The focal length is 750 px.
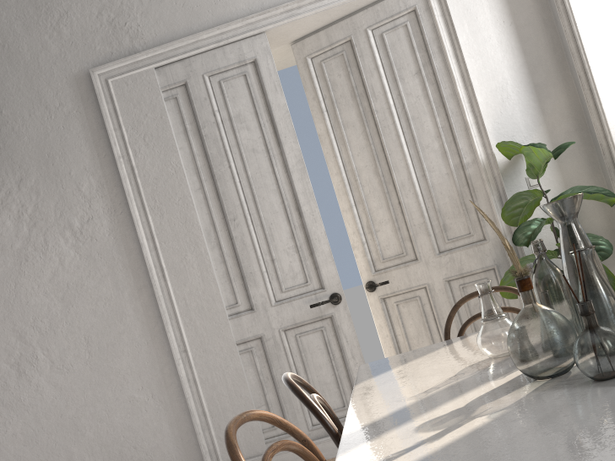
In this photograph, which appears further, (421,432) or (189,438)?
(189,438)

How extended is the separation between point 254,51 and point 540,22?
185 centimetres

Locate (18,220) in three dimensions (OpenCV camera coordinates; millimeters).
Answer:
(-1974, -65, 5137)

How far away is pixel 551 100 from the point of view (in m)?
4.79

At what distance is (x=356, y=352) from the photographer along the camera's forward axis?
489 cm

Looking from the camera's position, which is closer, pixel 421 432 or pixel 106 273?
pixel 421 432

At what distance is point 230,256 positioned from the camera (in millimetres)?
5013

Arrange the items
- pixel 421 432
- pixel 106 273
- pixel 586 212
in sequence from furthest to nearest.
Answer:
pixel 106 273 > pixel 586 212 > pixel 421 432

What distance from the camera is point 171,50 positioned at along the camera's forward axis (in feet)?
16.6

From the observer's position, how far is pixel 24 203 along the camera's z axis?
16.8 ft

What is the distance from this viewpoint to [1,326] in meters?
5.12

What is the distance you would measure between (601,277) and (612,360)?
305mm

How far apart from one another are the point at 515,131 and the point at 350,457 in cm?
369

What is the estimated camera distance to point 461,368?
7.03 ft

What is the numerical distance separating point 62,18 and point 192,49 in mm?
931

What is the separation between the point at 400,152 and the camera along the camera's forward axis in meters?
5.08

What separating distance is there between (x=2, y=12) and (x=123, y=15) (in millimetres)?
852

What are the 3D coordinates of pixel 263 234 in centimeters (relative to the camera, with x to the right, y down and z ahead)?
(-30, 3, 500)

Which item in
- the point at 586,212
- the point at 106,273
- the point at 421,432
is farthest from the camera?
the point at 106,273

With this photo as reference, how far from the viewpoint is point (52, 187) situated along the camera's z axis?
5.12 m

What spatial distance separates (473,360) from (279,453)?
294cm

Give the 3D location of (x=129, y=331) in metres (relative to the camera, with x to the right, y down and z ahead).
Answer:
(-1.20, 0.68, 5.03)
